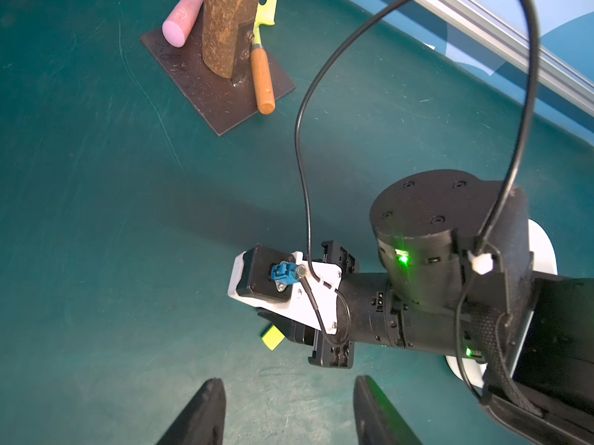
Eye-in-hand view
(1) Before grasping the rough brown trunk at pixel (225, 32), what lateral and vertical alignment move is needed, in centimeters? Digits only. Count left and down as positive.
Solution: +7.1, -13.8
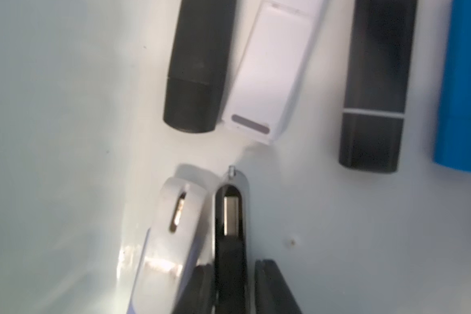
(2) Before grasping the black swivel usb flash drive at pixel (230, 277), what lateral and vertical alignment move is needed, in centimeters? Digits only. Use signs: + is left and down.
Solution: +0.0, -1.0
